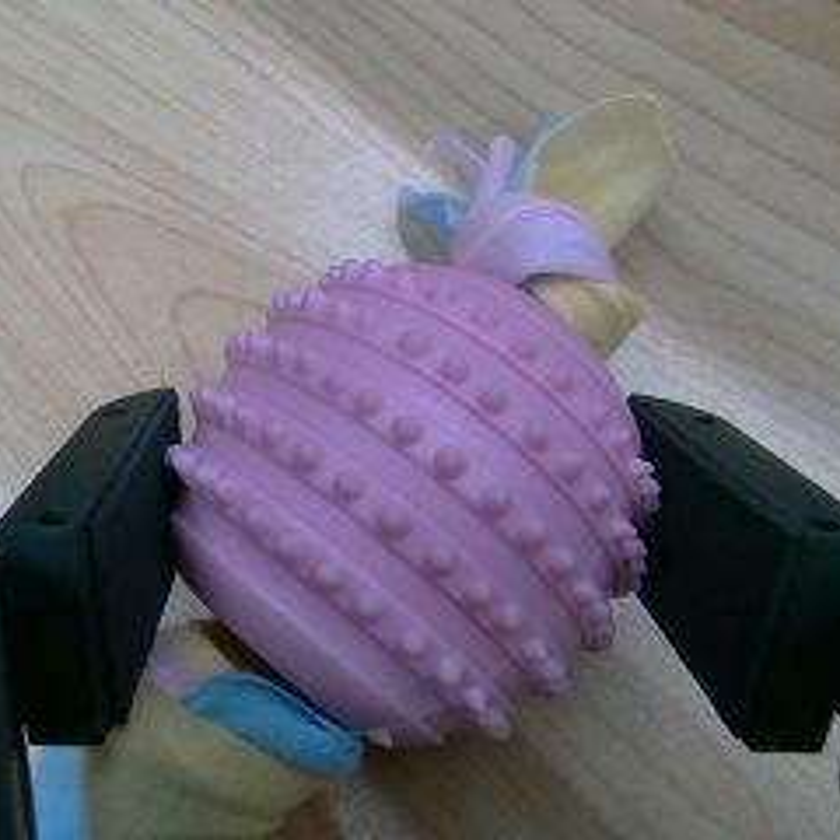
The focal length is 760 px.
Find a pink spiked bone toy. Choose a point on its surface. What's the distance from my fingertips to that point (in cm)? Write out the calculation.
Where the fingertips would meet: at (398, 464), depth ≈ 11.2 cm
Pink spiked bone toy: at (418, 502), depth ≈ 7.1 cm
Ahead = object depth - fingertip depth = 7.1 - 11.2 = -4.1 cm
Right of the fingertips ≈ -0.1 cm
Down from the fingertips ≈ 0.1 cm
Straight-line distance = √(ahead² + right² + down²) = √((-4.1)² + (-0.1)² + 0.1²) = 4.1 cm
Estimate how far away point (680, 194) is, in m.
0.138
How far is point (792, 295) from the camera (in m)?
0.130
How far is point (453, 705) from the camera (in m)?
0.071
